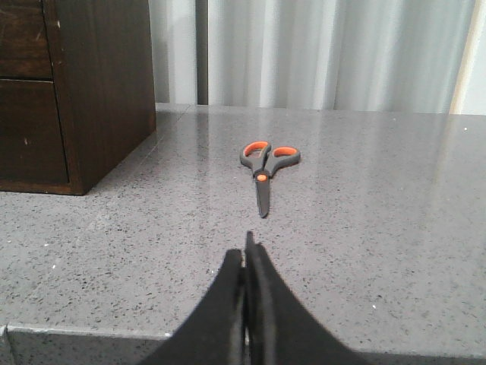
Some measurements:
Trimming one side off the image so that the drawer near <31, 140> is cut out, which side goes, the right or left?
left
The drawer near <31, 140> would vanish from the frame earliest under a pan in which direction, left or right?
right
